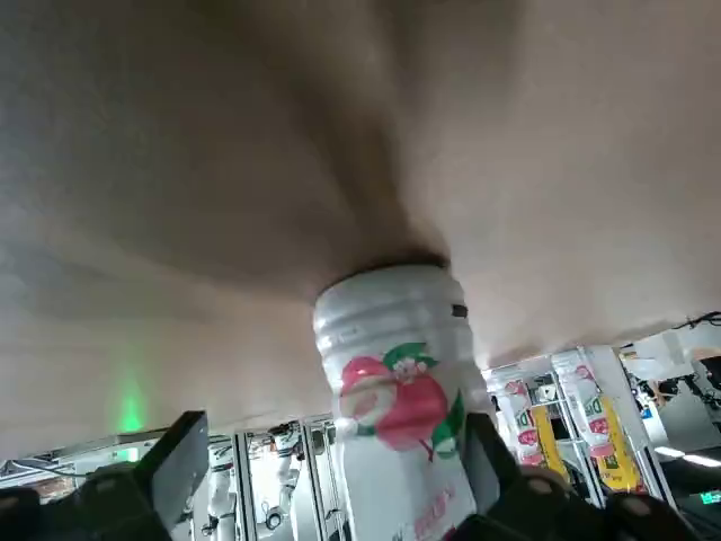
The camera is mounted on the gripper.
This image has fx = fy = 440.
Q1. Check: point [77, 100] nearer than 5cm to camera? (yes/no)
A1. No.

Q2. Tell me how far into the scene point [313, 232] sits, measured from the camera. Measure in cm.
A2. 12.6cm.

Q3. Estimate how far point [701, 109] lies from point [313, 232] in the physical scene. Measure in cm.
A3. 10.2cm.

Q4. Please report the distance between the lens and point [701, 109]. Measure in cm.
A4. 10.4cm.

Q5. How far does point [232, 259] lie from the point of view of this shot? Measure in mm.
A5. 132mm.

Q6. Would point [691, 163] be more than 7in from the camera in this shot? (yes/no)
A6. No.

